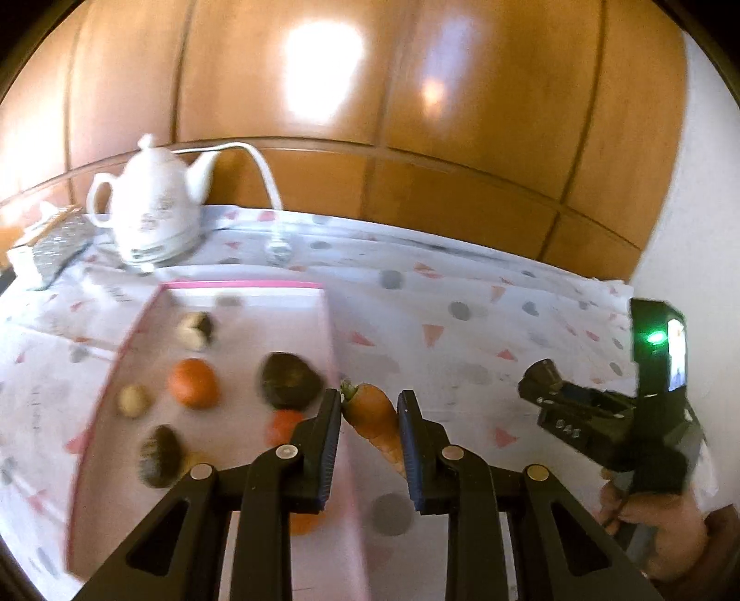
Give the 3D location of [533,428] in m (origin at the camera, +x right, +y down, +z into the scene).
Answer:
(0.161, 0.104, 0.229)

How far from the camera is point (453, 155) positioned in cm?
40.7

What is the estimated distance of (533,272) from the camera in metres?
0.50

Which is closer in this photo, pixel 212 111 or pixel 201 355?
pixel 201 355

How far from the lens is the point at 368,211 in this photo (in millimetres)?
473

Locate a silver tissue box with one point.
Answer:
(55,243)

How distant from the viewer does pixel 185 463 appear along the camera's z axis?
0.13 m

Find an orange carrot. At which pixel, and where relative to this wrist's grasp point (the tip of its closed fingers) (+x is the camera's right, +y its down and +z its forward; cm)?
[374, 423], offset (0.3, 0.7, -1.9)

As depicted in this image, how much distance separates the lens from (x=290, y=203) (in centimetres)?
45.5

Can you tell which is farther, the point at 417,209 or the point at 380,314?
the point at 417,209

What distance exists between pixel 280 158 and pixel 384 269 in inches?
10.55

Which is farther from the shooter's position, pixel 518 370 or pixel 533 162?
pixel 533 162

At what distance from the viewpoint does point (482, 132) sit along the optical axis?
1.230 ft

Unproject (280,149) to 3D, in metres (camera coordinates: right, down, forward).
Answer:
(-0.144, -0.287, 0.394)

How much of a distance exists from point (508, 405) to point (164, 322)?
0.36 m

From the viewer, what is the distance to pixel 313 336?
0.27 metres

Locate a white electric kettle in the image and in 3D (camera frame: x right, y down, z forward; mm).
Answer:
(150, 213), at (-287, -143, 274)

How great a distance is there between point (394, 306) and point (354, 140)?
28.5cm

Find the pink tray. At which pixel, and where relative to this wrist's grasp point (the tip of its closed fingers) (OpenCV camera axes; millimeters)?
(240,285), offset (-133, -72, 146)

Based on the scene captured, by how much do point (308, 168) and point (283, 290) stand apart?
0.26 m

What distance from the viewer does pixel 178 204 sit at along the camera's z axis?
0.989 ft
